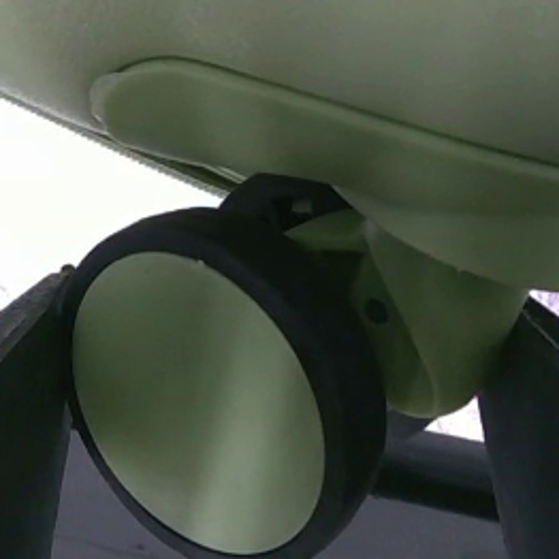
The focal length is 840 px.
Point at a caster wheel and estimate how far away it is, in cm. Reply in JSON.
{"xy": [229, 404], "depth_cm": 11.1}
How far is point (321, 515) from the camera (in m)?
0.111
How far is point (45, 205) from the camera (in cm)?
34.7
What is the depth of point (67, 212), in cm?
34.7
